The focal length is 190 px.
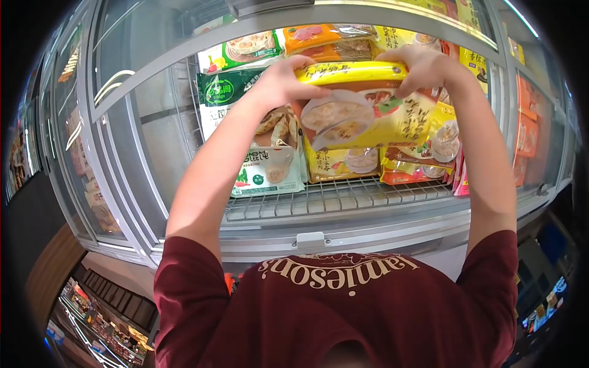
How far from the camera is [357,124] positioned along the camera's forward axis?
282mm

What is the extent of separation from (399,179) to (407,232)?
0.316 meters

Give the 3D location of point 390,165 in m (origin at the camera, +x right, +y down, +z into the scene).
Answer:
(0.280, -0.082, 0.519)

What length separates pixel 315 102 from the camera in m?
0.254

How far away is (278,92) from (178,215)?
0.643 ft

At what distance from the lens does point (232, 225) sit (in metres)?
0.512

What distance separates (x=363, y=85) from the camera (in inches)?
8.56

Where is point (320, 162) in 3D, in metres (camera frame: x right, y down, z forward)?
(0.071, -0.094, 0.590)

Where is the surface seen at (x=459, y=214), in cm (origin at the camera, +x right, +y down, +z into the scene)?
(30.3, 4.1, 25.5)

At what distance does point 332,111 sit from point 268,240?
0.224 m

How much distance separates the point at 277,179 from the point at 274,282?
38.5cm

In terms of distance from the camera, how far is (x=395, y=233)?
26.1 cm

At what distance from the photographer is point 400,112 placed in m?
0.241

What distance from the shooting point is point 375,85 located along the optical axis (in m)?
0.211

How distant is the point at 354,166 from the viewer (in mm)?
610

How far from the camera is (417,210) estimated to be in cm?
43.9
